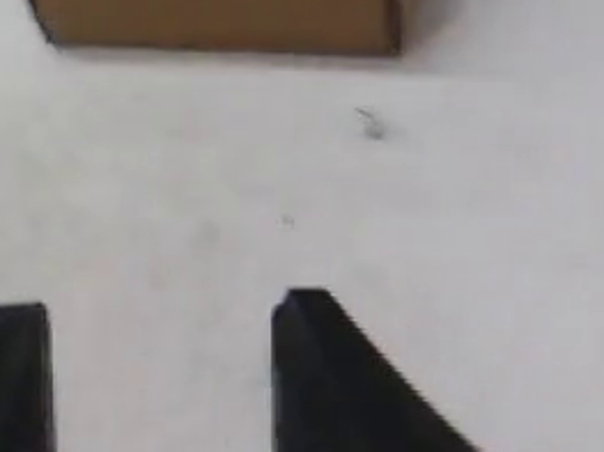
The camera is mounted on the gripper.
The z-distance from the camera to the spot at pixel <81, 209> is 15.8 in.
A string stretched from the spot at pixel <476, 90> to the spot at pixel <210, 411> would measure 5.9 in.
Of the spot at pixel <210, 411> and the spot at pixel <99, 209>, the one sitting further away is the spot at pixel <99, 209>.
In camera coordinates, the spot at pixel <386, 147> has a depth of 15.7 in.
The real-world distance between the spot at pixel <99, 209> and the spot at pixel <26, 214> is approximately 1.1 in.
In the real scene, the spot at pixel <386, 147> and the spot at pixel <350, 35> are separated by 2.1 in, point to point.
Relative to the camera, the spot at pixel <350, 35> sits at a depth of 16.8 in.
